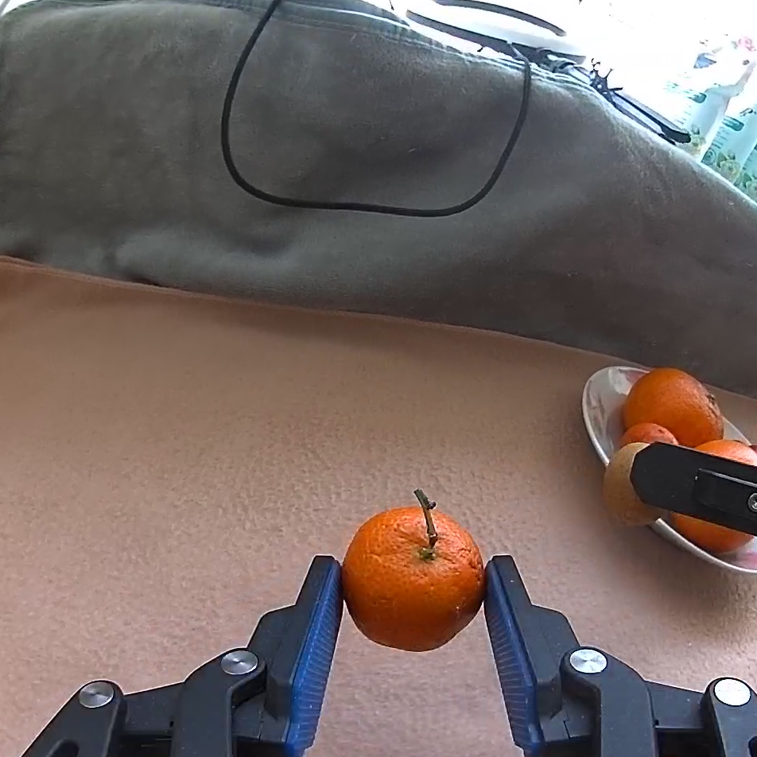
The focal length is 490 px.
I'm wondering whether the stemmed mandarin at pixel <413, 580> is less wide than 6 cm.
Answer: Yes
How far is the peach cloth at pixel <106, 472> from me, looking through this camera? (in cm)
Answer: 18.1 cm.
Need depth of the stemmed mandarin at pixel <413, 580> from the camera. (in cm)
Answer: Roughly 10.7 cm from the viewpoint.
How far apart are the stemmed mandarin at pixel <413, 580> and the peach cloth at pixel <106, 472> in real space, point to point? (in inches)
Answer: Looks like 6.1 in.
